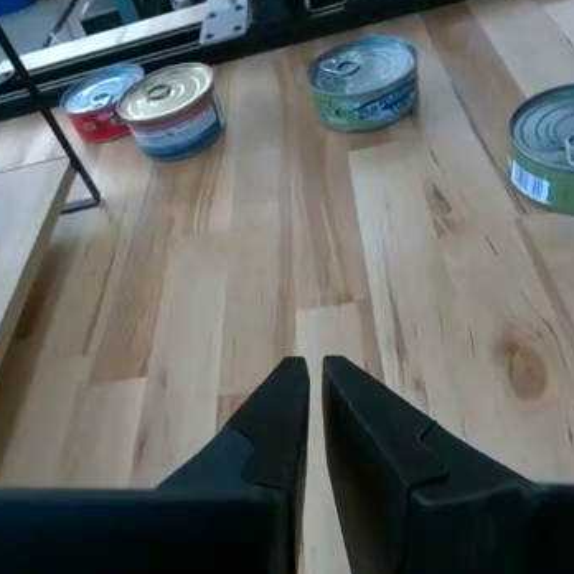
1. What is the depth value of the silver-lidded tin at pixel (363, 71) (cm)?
Maybe 40.6cm.
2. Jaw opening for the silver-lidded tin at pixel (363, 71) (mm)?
Around 78mm across.
